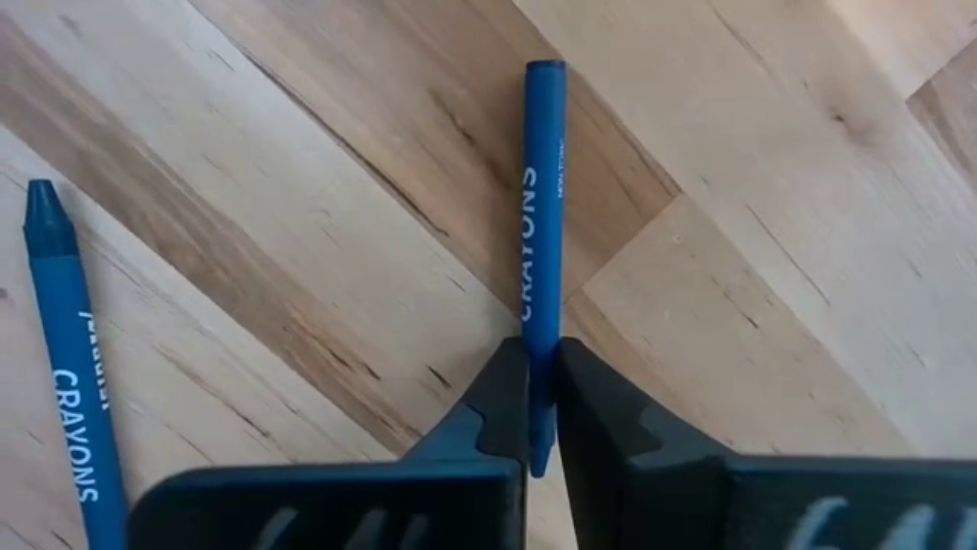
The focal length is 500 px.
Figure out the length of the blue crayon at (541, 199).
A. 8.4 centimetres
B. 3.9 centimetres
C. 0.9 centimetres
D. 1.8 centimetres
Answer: A
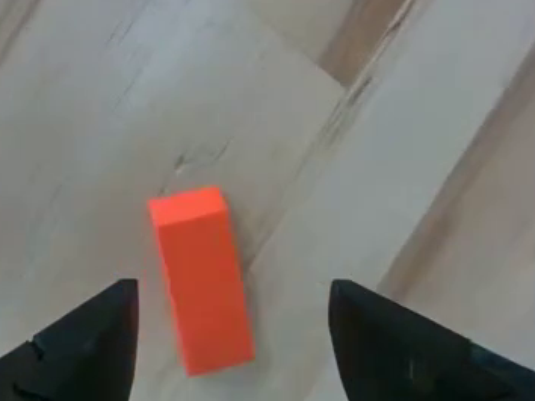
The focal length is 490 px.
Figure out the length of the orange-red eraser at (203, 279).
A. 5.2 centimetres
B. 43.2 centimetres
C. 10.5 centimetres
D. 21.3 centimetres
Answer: A
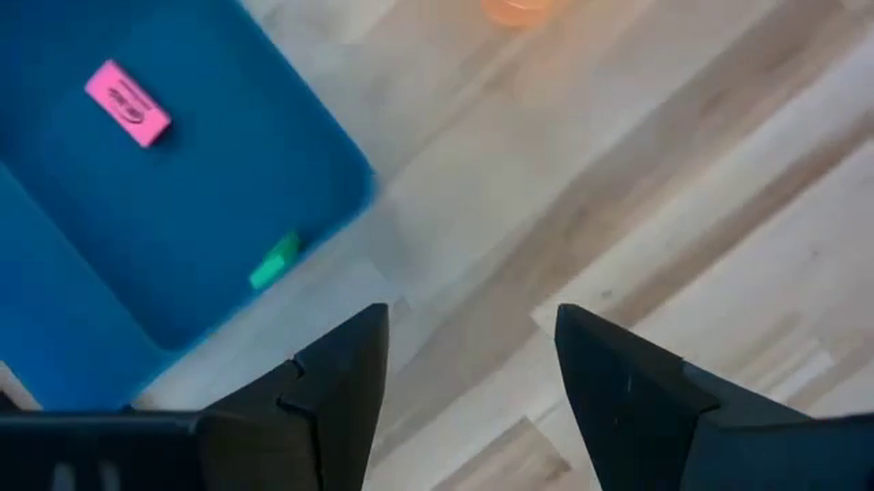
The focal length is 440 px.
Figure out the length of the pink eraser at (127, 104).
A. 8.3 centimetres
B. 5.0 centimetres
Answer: B
